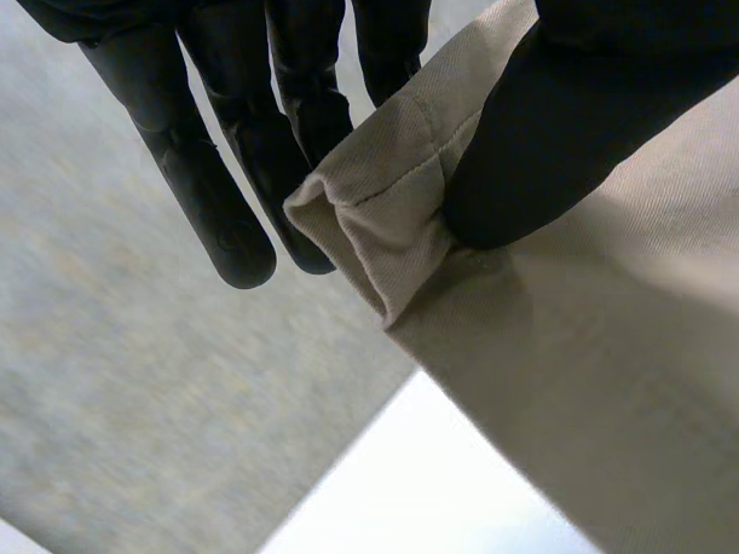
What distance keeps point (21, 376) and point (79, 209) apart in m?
0.216

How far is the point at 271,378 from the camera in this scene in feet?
2.200

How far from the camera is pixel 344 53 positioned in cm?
69.3

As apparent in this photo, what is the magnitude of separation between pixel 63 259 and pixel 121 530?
0.358m

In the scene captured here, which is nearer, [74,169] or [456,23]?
[74,169]

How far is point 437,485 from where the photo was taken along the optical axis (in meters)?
0.498

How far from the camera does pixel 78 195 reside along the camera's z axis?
59.3cm

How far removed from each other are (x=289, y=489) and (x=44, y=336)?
38.2cm

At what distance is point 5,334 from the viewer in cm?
57.2

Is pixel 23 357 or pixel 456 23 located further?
pixel 456 23

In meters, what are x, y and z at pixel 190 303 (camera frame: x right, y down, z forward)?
(-0.239, 0.035, 0.636)

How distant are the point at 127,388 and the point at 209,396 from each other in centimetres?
10.3

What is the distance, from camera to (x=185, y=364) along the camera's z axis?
0.636 m

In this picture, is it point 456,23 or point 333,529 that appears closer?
point 333,529

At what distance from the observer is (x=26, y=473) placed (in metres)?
0.581

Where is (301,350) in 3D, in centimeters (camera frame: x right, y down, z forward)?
(-9.7, 10.5, 68.3)

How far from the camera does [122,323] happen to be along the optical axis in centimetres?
61.1

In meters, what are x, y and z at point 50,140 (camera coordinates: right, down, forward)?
(-0.393, -0.167, 0.583)

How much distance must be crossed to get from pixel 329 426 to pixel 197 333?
23.2 centimetres

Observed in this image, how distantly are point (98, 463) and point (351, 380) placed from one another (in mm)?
347

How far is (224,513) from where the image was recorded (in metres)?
0.655
